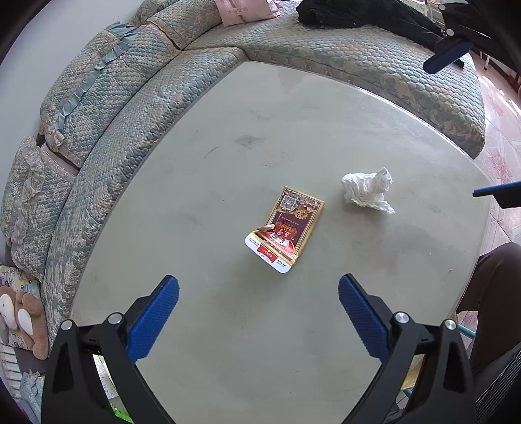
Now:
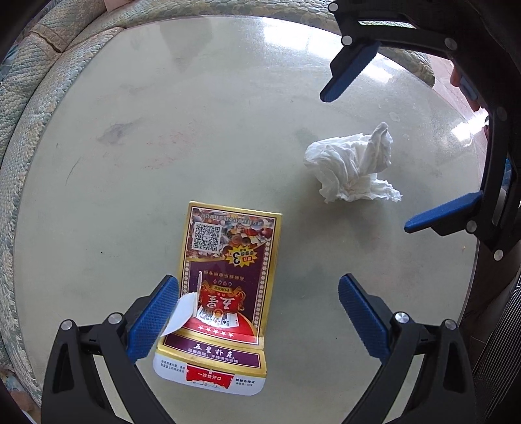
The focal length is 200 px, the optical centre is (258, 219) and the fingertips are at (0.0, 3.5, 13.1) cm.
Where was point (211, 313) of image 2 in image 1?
[277, 236]
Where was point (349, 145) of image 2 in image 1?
[365, 177]
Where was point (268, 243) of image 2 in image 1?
[314, 212]
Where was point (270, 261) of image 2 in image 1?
[313, 220]
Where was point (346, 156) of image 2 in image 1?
[361, 182]
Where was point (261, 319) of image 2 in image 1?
[300, 247]
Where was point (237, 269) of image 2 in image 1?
[297, 219]
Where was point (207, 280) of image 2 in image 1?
[282, 221]
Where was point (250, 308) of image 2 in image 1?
[296, 240]
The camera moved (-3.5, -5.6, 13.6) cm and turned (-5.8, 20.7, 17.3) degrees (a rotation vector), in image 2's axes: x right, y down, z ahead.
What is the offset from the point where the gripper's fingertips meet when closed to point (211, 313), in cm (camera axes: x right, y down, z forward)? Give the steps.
Match in image 1: (277, 236)
Lens distortion: too large to triangulate
Depth: about 11.2 cm
Right of the camera: about -2.9 cm
Down from the camera: about 5.8 cm
Offset = (right, down, depth) - fingertips = (-2.9, 5.8, 11.2) - (0.0, 3.5, 13.1) = (-2.9, 2.3, -1.9) cm
Between the fingers? maybe
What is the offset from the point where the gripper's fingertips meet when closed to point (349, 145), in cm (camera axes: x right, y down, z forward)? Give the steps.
Match in image 1: (365, 177)
Lens distortion: too large to triangulate
Depth: about 11.6 cm
Right of the camera: about 6.1 cm
Down from the camera: about -4.9 cm
Offset = (right, down, depth) - fingertips = (6.1, -4.9, 11.6) - (0.0, 3.5, 13.1) = (6.1, -8.4, -1.5) cm
Between the fingers? no
